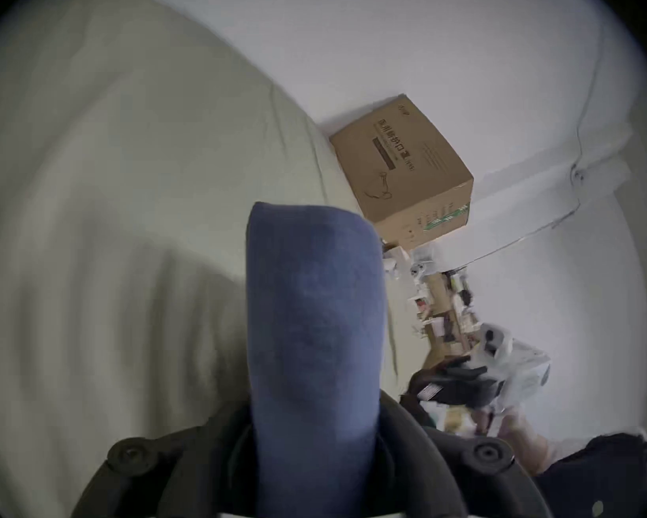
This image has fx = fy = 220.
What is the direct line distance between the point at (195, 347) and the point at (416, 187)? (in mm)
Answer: 938 mm
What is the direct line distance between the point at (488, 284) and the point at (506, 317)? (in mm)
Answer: 559 mm
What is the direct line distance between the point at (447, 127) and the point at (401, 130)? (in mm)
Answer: 604 mm
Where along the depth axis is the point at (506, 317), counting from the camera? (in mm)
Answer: 2497 mm
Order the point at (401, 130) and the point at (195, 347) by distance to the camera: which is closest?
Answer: The point at (195, 347)
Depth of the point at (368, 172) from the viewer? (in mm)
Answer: 985 mm
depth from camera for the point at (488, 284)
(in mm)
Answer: 2726 mm
